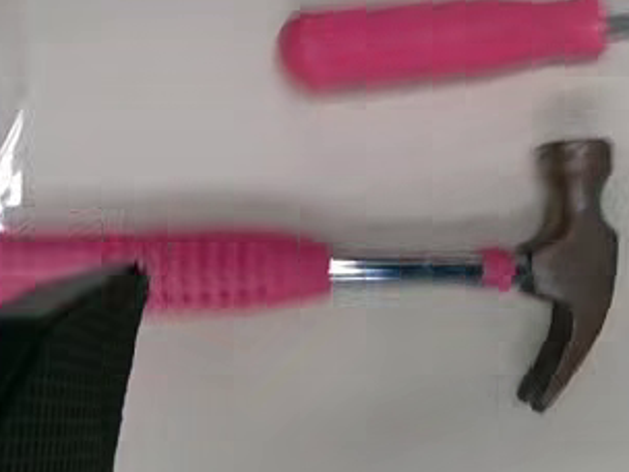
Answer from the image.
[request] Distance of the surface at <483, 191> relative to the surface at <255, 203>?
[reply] 6 cm
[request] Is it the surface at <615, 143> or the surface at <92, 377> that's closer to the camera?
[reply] the surface at <92, 377>
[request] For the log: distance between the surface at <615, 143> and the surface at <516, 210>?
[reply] 3 cm
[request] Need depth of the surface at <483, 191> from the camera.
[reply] 22 cm
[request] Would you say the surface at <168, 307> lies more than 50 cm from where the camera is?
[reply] nope
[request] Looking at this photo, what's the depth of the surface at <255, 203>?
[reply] 22 cm
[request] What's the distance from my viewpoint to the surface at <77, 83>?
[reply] 21 cm
